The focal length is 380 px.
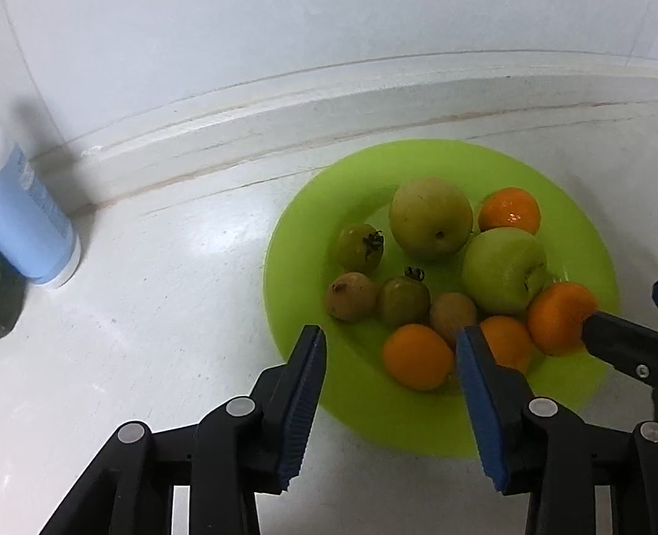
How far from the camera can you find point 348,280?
202 mm

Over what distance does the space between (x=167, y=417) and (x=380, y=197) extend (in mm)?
197

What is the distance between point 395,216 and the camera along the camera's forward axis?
21.2 cm

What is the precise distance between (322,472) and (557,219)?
0.220m

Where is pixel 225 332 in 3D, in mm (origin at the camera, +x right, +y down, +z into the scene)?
(-63, 39, 224)

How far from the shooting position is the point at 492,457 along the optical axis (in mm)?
73

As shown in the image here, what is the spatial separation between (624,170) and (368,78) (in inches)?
10.02

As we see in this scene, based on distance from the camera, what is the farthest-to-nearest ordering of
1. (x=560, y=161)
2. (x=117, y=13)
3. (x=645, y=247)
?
(x=560, y=161) → (x=645, y=247) → (x=117, y=13)

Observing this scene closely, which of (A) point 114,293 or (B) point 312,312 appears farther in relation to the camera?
(A) point 114,293

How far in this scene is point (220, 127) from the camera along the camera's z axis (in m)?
0.272

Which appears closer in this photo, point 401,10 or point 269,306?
point 269,306

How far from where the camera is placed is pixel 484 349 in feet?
0.331

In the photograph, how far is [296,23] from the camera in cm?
22.9

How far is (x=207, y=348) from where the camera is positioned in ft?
0.718

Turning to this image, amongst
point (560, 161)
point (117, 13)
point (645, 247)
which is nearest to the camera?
point (117, 13)

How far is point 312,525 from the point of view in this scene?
16.2 centimetres

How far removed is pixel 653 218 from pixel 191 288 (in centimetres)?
37.2

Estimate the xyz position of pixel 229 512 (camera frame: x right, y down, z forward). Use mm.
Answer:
(-19, 43, 56)

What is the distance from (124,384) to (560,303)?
254 mm

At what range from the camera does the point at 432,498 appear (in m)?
0.163

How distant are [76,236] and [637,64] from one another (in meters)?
0.614

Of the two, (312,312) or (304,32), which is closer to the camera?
(312,312)

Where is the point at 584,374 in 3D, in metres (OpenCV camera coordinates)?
(0.137, 0.062, 0.169)
